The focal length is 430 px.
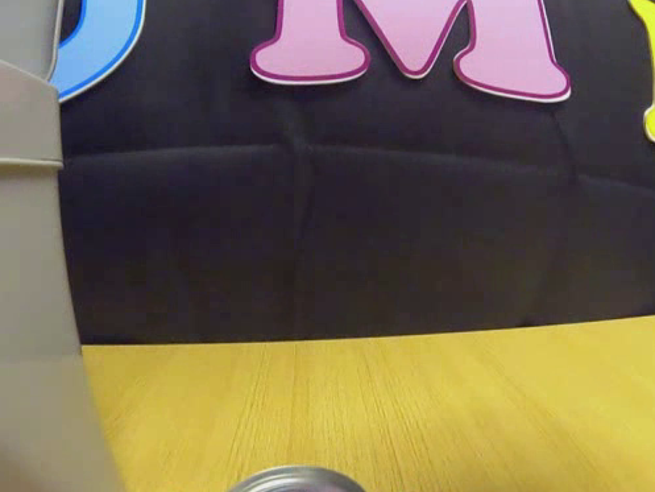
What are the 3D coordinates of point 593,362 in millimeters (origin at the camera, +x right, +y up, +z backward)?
(325, -142, -418)

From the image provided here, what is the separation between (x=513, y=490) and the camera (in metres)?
0.23

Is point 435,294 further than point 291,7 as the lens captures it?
Yes

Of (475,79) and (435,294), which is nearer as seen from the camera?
(475,79)

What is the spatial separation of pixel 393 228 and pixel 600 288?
1.078 ft

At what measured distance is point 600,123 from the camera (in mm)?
429

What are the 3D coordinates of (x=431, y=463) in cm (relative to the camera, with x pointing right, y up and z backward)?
(8.4, -18.4, -27.5)

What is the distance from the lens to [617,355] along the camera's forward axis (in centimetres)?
43.0

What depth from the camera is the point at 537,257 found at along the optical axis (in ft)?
1.60

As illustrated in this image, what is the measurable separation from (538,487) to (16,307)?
0.34m

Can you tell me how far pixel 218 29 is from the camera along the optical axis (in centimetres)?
36.4

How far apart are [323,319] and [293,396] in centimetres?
13.6

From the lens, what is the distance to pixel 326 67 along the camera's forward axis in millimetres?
386

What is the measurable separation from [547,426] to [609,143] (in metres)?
0.39

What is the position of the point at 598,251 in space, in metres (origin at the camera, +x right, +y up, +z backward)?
(0.366, 0.008, -0.487)

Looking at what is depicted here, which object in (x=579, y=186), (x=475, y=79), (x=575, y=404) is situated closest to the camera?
(x=575, y=404)

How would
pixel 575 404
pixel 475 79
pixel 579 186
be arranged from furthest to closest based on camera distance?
1. pixel 579 186
2. pixel 475 79
3. pixel 575 404

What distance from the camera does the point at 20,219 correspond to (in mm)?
136

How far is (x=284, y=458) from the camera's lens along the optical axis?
11.22 inches

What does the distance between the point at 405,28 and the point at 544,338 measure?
44.7 centimetres

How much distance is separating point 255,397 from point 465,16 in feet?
1.66

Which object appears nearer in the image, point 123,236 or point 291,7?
point 291,7

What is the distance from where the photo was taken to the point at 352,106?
40.6 cm
